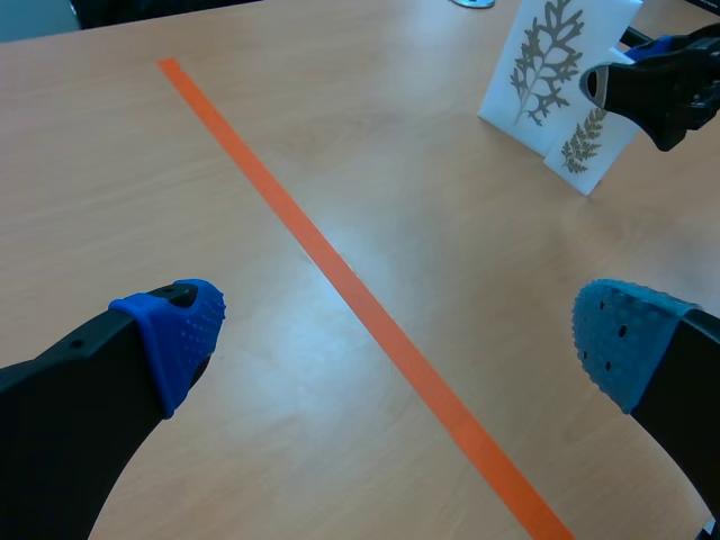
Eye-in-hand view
### Guess how far the spot at pixel [252, 253] is from the lens. (Unit: m)
~0.316 m

### How far away from the viewer does the spot at pixel [133, 99] sit? (Unit: m)
~0.394 m

### What distance is the spot at pixel [320, 189] from the camera at? (Unit: m)
~0.357 m

### From the camera's point of view, is the spot at pixel [98, 198] or the spot at pixel [465, 63] farther away?
the spot at pixel [465, 63]

### Estimate the camera's range to the spot at pixel [264, 505]. (Unit: m)
~0.229 m

### what is distance of the spot at pixel [516, 155] to the camera
(Unit: m)
~0.408 m

### How far is the spot at pixel [264, 505] to the spot at pixel [133, 99]? (Unit: m)
~0.360 m

